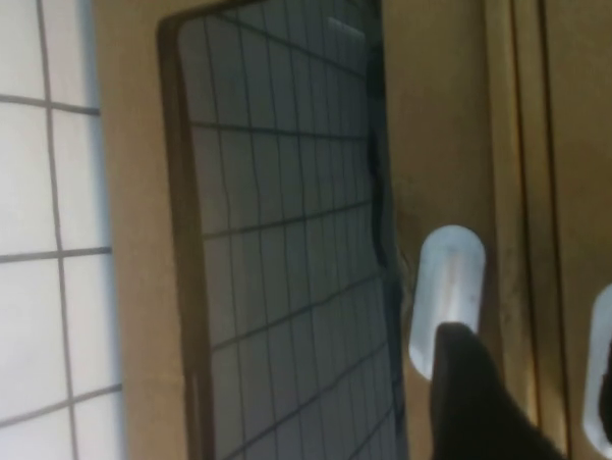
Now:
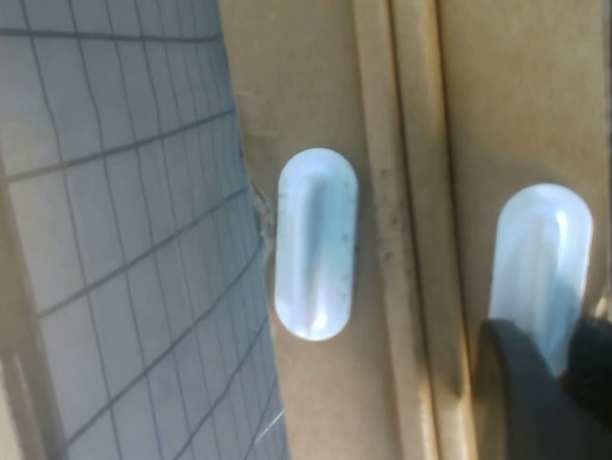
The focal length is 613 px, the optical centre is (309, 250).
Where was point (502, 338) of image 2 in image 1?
on the gripper
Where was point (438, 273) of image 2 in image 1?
[549, 334]
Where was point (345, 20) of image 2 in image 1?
[485, 133]
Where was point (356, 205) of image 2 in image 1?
[483, 272]
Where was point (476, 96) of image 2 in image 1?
[587, 194]
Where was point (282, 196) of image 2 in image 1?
[423, 261]
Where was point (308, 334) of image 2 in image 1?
hidden
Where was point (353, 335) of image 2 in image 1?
hidden
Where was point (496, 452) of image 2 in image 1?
on the gripper
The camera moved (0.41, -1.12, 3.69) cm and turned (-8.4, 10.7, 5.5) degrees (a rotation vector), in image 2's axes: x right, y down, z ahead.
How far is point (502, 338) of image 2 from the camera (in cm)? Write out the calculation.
In image 1: it moves with the camera, so can't triangulate
Depth by eye ≈ 10.5 cm
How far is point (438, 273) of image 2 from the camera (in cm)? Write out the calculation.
In image 1: (549, 334)
Lens distortion: small
With the camera's turn undone = (549, 334) rotated by (8.4, -10.7, -5.5) degrees = (426, 225)
Parallax in y = 225 - 273 = -48 px
Pixels from centre = 225 - 250 = -25 px
Depth = (focal length · move down - pixels from centre · move ahead) / parallax = (613 · (-1.12) - (-25) · 3.69) / (-48) = (-686.56 - (-92.25)) / (-48) = -594.31 / (-48) = 12.4 cm
